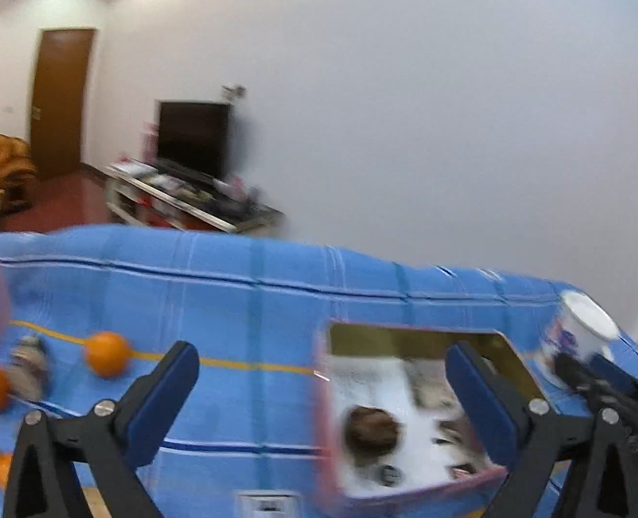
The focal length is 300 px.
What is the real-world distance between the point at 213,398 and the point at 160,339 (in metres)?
0.074

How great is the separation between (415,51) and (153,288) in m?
1.352

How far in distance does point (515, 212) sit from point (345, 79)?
0.975 metres

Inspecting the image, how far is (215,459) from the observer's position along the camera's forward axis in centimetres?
15.6

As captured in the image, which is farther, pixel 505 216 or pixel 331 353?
pixel 505 216

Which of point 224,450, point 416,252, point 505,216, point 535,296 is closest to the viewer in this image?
point 224,450

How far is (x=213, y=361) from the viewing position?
23.1 cm

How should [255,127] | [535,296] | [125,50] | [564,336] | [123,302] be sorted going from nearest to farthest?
1. [123,302]
2. [564,336]
3. [535,296]
4. [255,127]
5. [125,50]

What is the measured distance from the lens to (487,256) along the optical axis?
115.0cm

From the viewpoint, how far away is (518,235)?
1.052m

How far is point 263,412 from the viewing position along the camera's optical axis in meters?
0.202

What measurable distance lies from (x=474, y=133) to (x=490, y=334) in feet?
3.511

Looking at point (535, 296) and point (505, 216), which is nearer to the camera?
point (535, 296)

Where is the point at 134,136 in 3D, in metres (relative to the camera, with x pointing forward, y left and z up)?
(2.215, 1.719, 1.145)

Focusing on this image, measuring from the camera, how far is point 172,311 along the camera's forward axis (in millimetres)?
245

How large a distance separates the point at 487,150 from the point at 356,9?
36.38 inches

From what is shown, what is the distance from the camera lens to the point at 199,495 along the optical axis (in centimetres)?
12.9

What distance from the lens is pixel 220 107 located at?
1.447m

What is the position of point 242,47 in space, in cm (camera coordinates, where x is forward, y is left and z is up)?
(142.7, 46.7, 128.1)

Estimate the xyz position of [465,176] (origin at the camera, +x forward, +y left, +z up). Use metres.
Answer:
(1.106, -0.614, 0.346)

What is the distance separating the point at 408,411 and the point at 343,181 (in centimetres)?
127.7

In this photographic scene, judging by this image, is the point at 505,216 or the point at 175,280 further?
the point at 505,216

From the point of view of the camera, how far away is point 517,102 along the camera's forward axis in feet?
2.898
